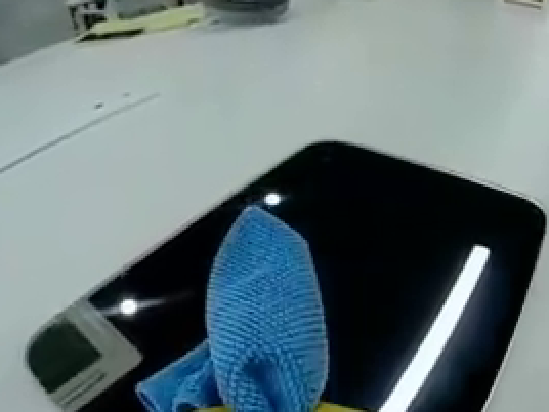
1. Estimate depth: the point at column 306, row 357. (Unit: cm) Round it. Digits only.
11
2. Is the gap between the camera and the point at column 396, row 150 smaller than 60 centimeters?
Yes
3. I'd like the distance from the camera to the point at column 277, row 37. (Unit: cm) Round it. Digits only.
62
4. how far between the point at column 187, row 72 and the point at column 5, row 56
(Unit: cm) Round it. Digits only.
68
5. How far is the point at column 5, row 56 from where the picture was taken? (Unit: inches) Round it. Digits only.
33
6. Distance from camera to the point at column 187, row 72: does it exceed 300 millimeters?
Yes
